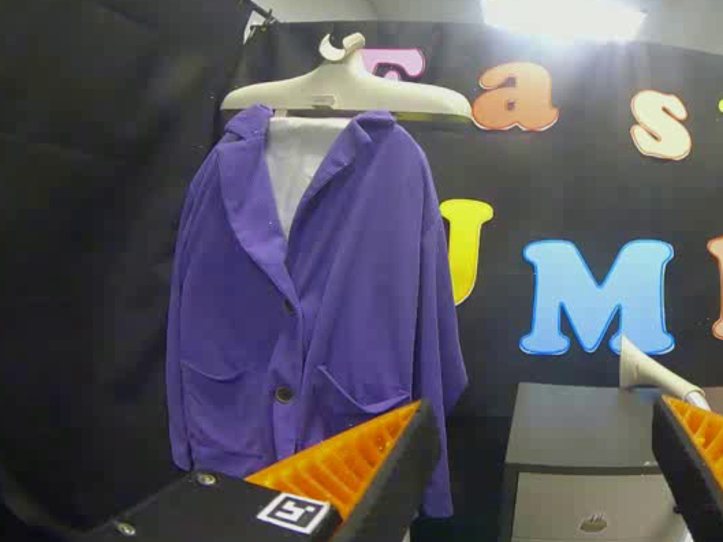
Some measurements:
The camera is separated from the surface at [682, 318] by 82.0 cm.
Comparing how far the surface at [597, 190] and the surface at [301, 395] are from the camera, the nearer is the surface at [301, 395].
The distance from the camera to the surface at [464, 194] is 102.1 cm.
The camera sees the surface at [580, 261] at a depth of 91.4 cm.
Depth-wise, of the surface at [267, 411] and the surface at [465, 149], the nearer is the surface at [267, 411].
